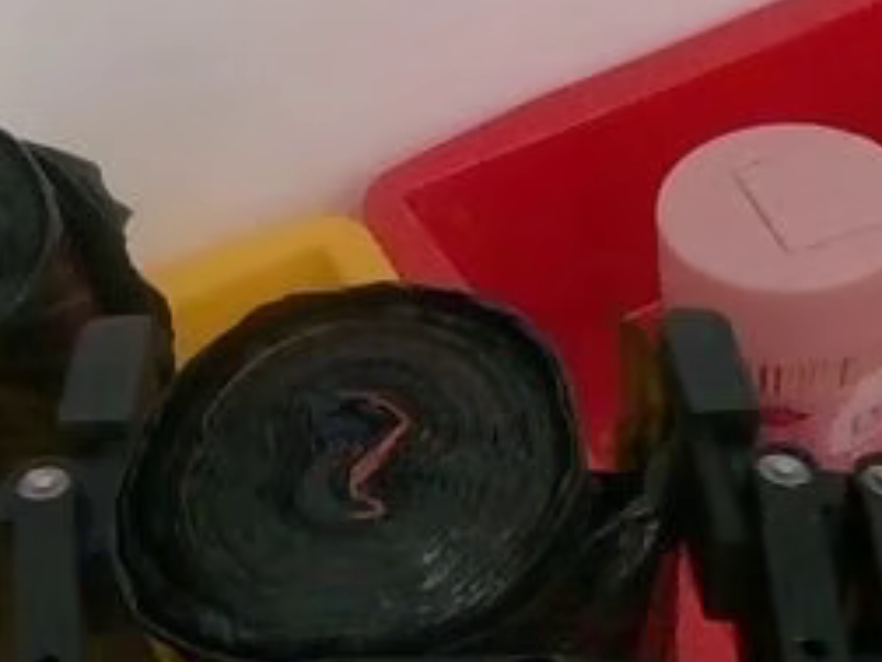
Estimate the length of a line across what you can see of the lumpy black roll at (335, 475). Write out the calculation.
Real span ≈ 5.2 cm
Endpoints: (125, 483), (587, 466)
Span in pixels = √((587 - 125)² + (483 - 466)²) = 462 px
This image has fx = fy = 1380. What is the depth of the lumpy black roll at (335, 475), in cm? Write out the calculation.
Distance = focal length · real span / span in pixels = 1380 · 5.2 / 462 = 15.5 cm
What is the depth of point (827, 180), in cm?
27.3
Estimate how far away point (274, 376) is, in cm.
16.2
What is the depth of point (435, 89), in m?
0.319
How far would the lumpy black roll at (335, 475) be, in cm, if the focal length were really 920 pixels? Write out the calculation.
Distance = focal length · real span / span in pixels = 920 · 5.2 / 462 = 10.4 cm
